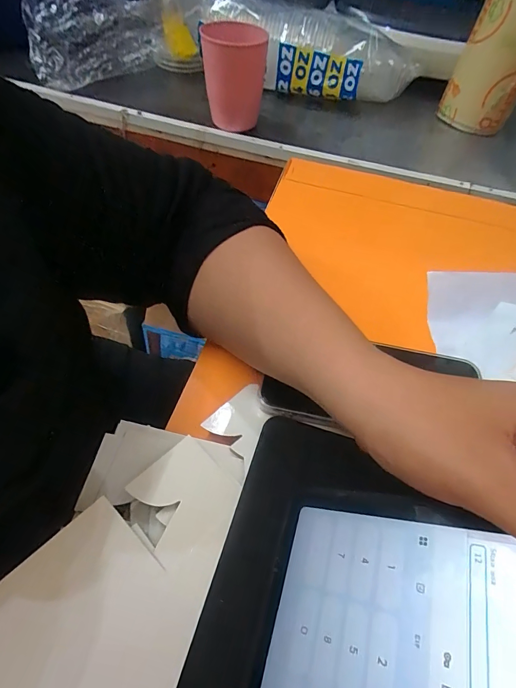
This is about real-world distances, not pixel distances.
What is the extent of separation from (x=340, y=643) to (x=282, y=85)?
2.046 feet

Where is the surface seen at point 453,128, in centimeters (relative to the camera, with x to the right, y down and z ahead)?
(27.5, -30.3, 52.4)

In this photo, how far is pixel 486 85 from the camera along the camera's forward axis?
472 mm

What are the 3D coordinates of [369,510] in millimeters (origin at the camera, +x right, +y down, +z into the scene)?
(58, 87, 190)

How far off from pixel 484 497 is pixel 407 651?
0.07 metres

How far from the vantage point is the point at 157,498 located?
8.85 inches

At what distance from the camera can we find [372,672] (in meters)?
0.15

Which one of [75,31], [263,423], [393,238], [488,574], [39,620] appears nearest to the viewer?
[488,574]

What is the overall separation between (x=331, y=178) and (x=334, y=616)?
1.355ft

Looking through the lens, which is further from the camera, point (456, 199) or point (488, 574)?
point (456, 199)

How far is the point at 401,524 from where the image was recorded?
0.18 meters

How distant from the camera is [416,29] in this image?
1.694ft

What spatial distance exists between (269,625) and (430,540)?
9.6cm

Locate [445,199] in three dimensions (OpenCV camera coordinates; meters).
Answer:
(0.212, -0.162, 0.418)

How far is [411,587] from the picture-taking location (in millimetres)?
159

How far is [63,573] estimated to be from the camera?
0.634ft

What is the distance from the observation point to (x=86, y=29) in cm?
49.9

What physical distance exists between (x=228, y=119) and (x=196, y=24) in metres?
0.17

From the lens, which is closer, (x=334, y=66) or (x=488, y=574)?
(x=488, y=574)

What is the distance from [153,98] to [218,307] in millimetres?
429

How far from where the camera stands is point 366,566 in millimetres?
176

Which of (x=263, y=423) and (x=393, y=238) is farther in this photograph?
(x=393, y=238)

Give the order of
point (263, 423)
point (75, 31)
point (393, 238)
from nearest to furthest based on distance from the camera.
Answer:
point (263, 423) < point (393, 238) < point (75, 31)
